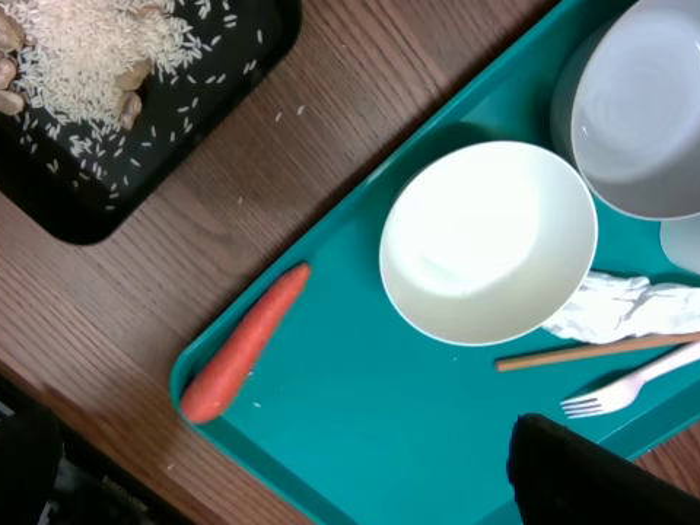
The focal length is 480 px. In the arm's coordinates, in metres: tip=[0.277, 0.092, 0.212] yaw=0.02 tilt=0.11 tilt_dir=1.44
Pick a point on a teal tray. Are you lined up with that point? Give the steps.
Teal tray: pixel (366, 422)
Going straight down, the gripper lands at: (280, 198)
Offset right in the picture ≈ 0.067 m
Offset up in the picture ≈ -0.170 m
Picture right, in the arm's axes = (cos(yaw), sin(yaw)) = (cos(0.02), sin(0.02)) = (1.000, 0.020)
Picture up, in the arm's axes = (-sin(yaw), cos(yaw)) = (-0.020, 1.000)
Move = offset right · picture right + offset up · picture up = 0.067 · (1.000, 0.020) + (-0.170) · (-0.020, 1.000) = (0.070, -0.169) m
Target = tip + move = (0.277, 0.092) + (0.070, -0.169) = (0.347, -0.077) m
Length of the move = √(0.070² + (-0.169)²) = 0.183 m
Lined up (within 0.02 m)? 0.183 ≥ 0.02, so no
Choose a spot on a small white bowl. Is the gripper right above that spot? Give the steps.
Small white bowl: pixel (490, 234)
Going straight down, the gripper lands at: (280, 198)
Offset right in the picture ≈ 0.133 m
Offset up in the picture ≈ -0.019 m
Picture right, in the arm's axes = (cos(yaw), sin(yaw)) = (cos(0.02), sin(0.02)) = (1.000, 0.020)
Picture up, in the arm's axes = (-sin(yaw), cos(yaw)) = (-0.020, 1.000)
Move = offset right · picture right + offset up · picture up = 0.133 · (1.000, 0.020) + (-0.019) · (-0.020, 1.000) = (0.133, -0.016) m
Target = tip + move = (0.277, 0.092) + (0.133, -0.016) = (0.410, 0.076) m
Length of the move = √(0.133² + (-0.016)²) = 0.134 m
Lined up (within 0.02 m)? 0.134 ≥ 0.02, so no
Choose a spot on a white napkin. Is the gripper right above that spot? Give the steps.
White napkin: pixel (620, 308)
Going straight down, the gripper lands at: (280, 198)
Offset right in the picture ≈ 0.224 m
Offset up in the picture ≈ -0.066 m
Picture right, in the arm's axes = (cos(yaw), sin(yaw)) = (cos(0.02), sin(0.02)) = (1.000, 0.020)
Picture up, in the arm's axes = (-sin(yaw), cos(yaw)) = (-0.020, 1.000)
Move = offset right · picture right + offset up · picture up = 0.224 · (1.000, 0.020) + (-0.066) · (-0.020, 1.000) = (0.225, -0.062) m
Target = tip + move = (0.277, 0.092) + (0.225, -0.062) = (0.502, 0.030) m
Length of the move = √(0.225² + (-0.062)²) = 0.233 m
Lined up (within 0.02 m)? 0.233 ≥ 0.02, so no
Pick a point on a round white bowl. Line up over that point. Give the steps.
Round white bowl: pixel (652, 108)
Going straight down, the gripper lands at: (280, 198)
Offset right in the picture ≈ 0.217 m
Offset up in the picture ≈ 0.059 m
Picture right, in the arm's axes = (cos(yaw), sin(yaw)) = (cos(0.02), sin(0.02)) = (1.000, 0.020)
Picture up, in the arm's axes = (-sin(yaw), cos(yaw)) = (-0.020, 1.000)
Move = offset right · picture right + offset up · picture up = 0.217 · (1.000, 0.020) + 0.059 · (-0.020, 1.000) = (0.216, 0.063) m
Target = tip + move = (0.277, 0.092) + (0.216, 0.063) = (0.493, 0.155) m
Length of the move = √(0.216² + 0.063²) = 0.225 m
Lined up before the move (within 0.02 m)? 0.225 ≥ 0.02, so no
